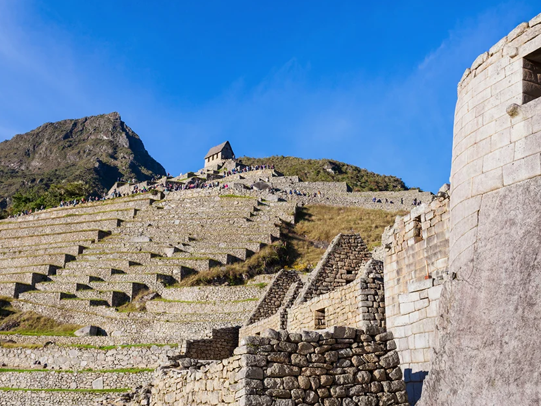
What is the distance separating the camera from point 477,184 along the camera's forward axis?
20.7 feet

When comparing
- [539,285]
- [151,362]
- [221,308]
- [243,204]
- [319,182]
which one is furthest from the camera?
[319,182]

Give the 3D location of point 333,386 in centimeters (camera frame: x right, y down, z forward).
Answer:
(62, 181, 541)

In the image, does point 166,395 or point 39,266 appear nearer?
point 166,395

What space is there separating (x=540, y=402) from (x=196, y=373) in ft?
12.7

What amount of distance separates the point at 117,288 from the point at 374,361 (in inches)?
1066

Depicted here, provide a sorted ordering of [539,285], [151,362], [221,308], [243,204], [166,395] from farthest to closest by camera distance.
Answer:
[243,204], [221,308], [151,362], [166,395], [539,285]

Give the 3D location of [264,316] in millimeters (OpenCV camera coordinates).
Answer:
(-204, 3895, 18693)

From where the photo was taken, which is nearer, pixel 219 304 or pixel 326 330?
pixel 326 330

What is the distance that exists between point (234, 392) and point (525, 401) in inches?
102

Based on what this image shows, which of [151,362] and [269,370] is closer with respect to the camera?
[269,370]

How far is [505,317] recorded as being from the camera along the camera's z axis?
5.07 m

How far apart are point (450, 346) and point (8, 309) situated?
30.8 meters

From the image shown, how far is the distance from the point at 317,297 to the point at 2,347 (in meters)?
19.0

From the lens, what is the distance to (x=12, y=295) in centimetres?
3229

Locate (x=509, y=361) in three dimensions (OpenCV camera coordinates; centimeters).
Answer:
(208, 138, 483)

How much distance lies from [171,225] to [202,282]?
10374 mm

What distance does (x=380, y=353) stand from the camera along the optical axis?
18.7ft

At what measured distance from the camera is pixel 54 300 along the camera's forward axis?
30623 mm

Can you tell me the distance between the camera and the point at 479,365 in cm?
505

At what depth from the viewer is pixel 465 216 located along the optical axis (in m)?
6.35

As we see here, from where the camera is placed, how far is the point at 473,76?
697 cm

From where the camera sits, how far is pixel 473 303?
18.0 ft
